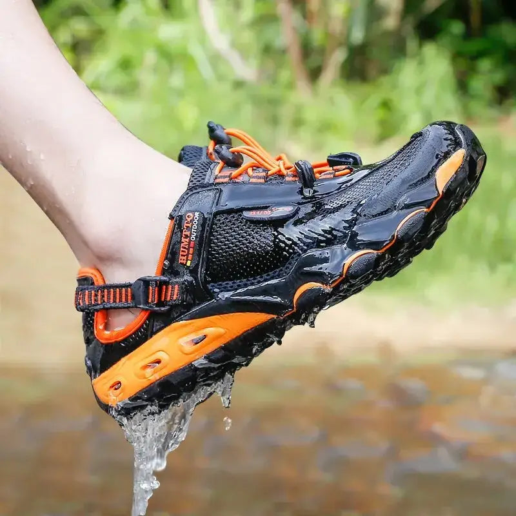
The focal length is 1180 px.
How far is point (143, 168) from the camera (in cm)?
81.4
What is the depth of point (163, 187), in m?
0.808
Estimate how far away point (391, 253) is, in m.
0.744
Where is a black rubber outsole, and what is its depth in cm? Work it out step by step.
Location: (322, 295)
Endpoints: (124, 414), (485, 158)
Size in the image = √((485 - 124)² + (414 - 158)²) = 443 px
Physical size ≈ 28.3 cm
Distance = focal length × physical size / size in the image = 1180 × 28.3 / 443 = 75.4 cm
